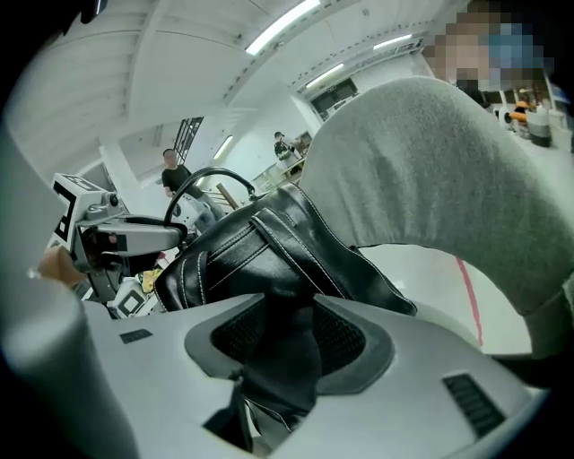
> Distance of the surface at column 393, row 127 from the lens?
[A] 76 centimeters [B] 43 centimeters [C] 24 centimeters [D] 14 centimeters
D
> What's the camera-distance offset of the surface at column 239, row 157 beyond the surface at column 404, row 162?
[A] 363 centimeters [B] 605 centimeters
A
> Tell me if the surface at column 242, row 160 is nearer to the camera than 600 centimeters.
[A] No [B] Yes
B
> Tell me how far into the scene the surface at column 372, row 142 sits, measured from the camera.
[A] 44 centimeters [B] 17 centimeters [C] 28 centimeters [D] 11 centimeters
B
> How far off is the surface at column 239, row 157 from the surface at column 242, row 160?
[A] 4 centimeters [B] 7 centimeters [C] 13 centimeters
C
